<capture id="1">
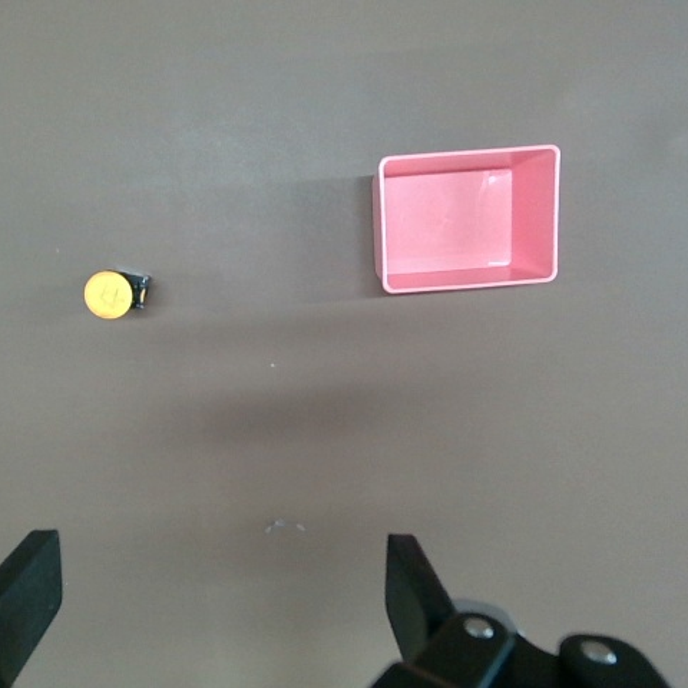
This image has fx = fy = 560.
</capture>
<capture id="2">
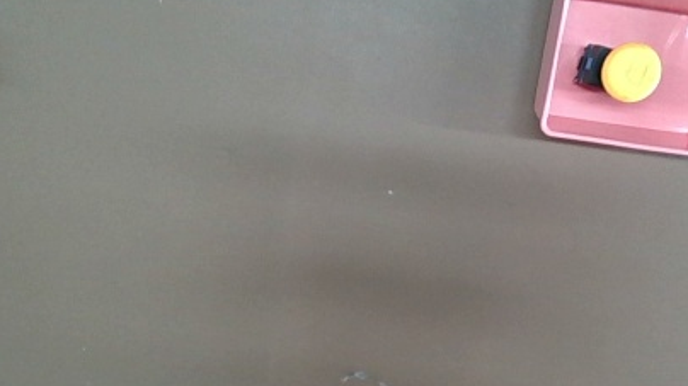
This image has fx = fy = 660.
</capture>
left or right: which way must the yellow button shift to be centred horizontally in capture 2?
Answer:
left
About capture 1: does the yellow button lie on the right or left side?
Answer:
left
